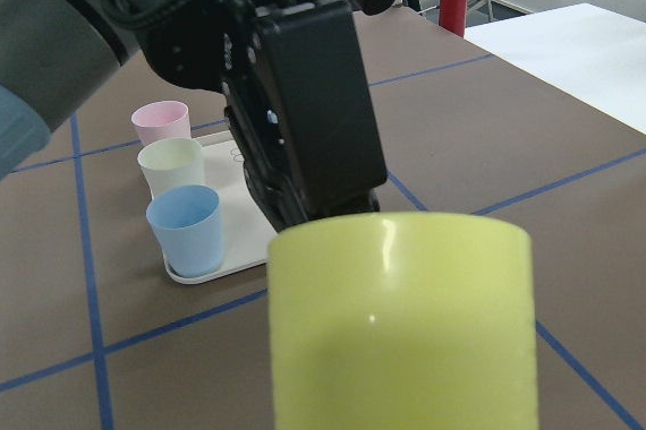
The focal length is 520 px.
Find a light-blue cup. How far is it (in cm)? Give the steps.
Location: (185, 216)
Edges: (176, 188), (205, 274)
Apparent size = sqrt((205 - 176)^2 + (274 - 188)^2) = 91 px
Physical size: about 10.4 cm
Depth = focal length * physical size / apparent size = 520 * 10.4 / 91 = 59.4 cm
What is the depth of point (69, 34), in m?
0.264
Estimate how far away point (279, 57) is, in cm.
16.8
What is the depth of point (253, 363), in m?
0.499
